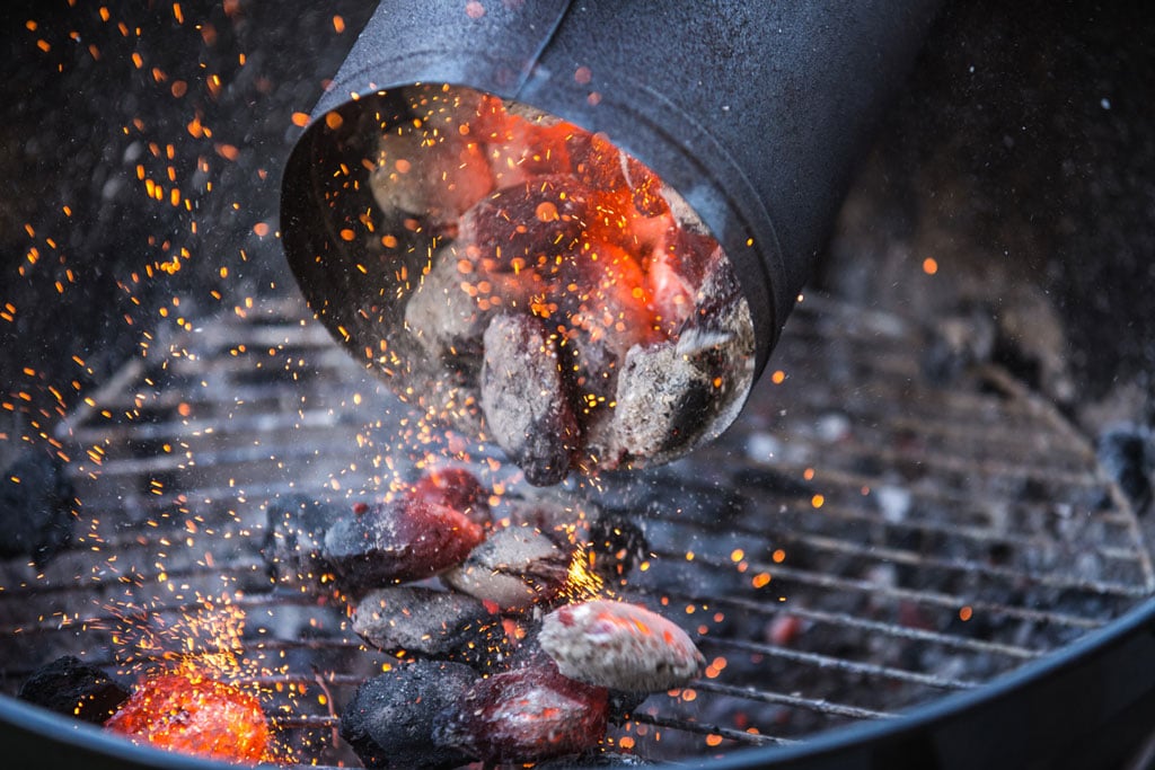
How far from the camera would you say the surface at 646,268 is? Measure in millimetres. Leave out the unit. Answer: 589
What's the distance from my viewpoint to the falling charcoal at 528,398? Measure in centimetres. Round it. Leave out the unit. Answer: 57
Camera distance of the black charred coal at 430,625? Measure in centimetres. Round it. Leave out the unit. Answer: 55
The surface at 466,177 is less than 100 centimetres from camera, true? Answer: yep
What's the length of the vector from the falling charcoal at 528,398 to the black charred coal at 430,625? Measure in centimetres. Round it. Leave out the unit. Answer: 8
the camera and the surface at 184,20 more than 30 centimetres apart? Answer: yep
